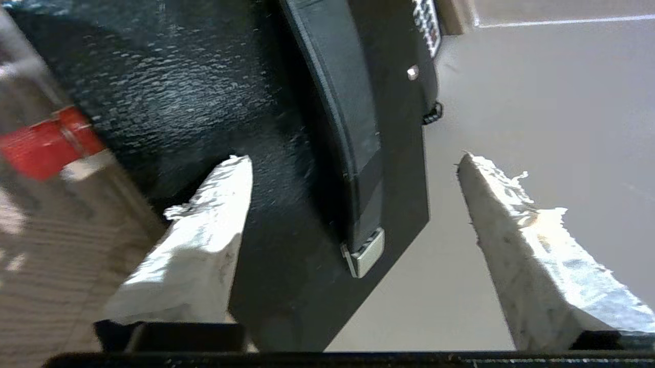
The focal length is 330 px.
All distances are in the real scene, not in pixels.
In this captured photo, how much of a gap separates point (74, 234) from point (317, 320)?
179 millimetres

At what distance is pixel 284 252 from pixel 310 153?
0.05 metres

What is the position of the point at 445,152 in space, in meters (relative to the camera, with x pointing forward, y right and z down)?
(0.435, 0.155, -0.043)

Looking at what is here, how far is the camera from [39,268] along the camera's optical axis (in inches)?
8.54

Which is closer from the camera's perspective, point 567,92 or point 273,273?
point 273,273

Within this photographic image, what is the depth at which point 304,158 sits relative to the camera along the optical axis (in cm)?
15.9

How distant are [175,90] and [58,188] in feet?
0.54

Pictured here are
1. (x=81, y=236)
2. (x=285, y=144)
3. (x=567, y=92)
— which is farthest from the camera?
(x=567, y=92)

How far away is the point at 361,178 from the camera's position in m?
0.16

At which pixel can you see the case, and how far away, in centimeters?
(214,102), 12.5 centimeters

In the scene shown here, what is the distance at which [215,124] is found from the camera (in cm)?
12.7

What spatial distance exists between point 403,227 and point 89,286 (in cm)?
23.8

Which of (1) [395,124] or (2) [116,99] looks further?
(1) [395,124]

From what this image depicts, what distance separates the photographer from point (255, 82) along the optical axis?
133 millimetres

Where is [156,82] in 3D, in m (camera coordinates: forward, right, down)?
(0.109, -0.058, -0.035)

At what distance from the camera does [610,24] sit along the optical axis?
384 millimetres

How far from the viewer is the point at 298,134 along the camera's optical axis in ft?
0.50

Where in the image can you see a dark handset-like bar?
(347,127)

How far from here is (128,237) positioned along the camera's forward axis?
0.839ft
